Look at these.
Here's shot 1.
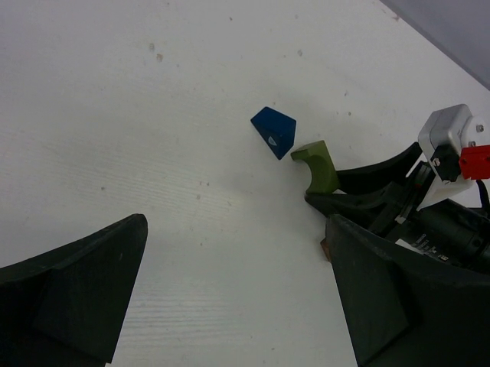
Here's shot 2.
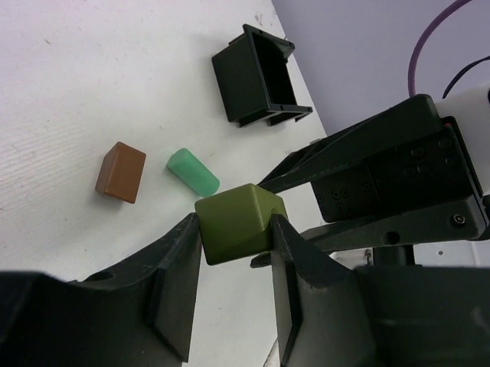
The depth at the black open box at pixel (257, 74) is 40 centimetres.
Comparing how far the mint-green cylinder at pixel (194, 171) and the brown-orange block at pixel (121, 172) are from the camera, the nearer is the brown-orange block.
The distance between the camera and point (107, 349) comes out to 6 centimetres.
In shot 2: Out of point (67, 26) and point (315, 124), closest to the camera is point (67, 26).
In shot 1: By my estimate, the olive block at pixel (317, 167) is 35 centimetres from the camera.
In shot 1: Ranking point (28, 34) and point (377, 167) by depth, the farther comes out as point (377, 167).
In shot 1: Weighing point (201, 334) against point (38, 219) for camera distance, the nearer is point (38, 219).
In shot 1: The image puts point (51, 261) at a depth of 9 centimetres.
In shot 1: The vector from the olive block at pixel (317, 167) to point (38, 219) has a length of 28 centimetres.
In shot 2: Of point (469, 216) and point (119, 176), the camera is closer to point (469, 216).
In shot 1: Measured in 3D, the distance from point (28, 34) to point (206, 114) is 15 centimetres.
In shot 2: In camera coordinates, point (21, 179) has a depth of 23 centimetres.
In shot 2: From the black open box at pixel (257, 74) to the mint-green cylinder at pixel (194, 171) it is 16 centimetres.
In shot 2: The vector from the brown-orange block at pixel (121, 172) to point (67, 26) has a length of 15 centimetres.
